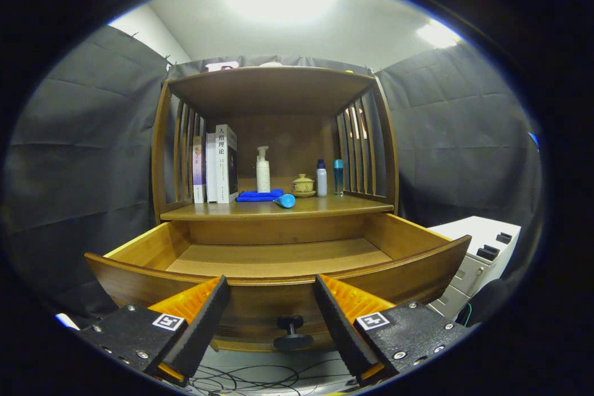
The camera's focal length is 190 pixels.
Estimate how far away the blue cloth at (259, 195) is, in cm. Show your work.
Actual size: about 14.3 cm
Edges: (236, 198), (283, 194)
Size in pixels = sqrt((283 - 236)^2 + (198 - 194)^2) = 47 px
Depth = focal length * actual size / size in pixels = 190 * 14.3 / 47 = 57.8 cm
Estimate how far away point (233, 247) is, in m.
0.445
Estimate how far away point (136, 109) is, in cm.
78.1
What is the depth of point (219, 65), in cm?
98.3
